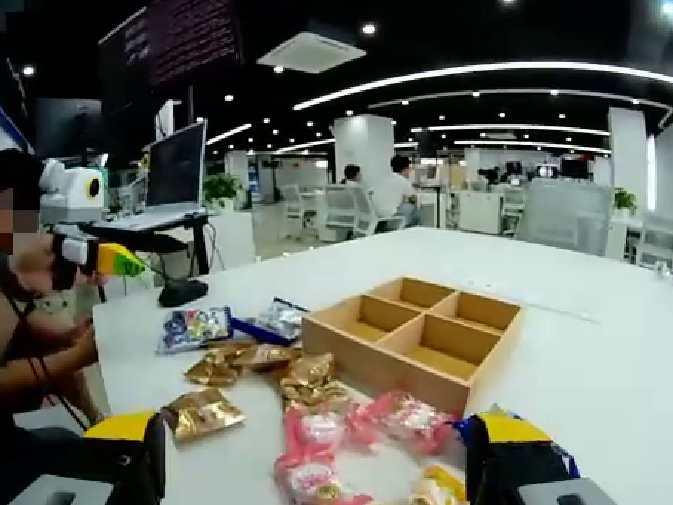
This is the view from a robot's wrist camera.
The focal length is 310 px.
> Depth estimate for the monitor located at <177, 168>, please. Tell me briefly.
Close to 0.802 m.
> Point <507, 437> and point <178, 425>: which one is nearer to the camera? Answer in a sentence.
The nearer one is point <507, 437>.
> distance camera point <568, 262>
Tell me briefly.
Around 0.708 m.
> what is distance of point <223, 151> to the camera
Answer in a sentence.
The camera is 5.250 m from point <223, 151>.
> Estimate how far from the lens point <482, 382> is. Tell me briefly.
About 0.244 m.
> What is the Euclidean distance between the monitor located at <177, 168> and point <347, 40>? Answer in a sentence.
They're about 2.908 m apart.
